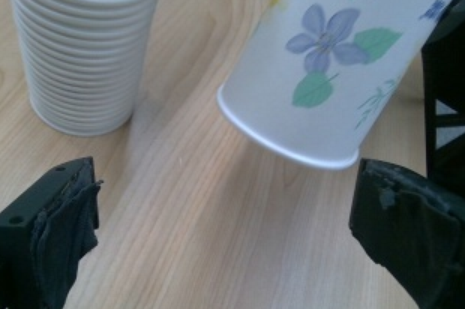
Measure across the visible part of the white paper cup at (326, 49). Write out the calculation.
Physical span ~ 5.3 cm
Opposite edges: (266, 13), (394, 89)
Apparent span = sqrt((394 - 266)**2 + (89 - 13)**2) = 149 px
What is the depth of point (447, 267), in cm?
6.2
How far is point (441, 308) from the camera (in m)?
0.063
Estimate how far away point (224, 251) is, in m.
0.206
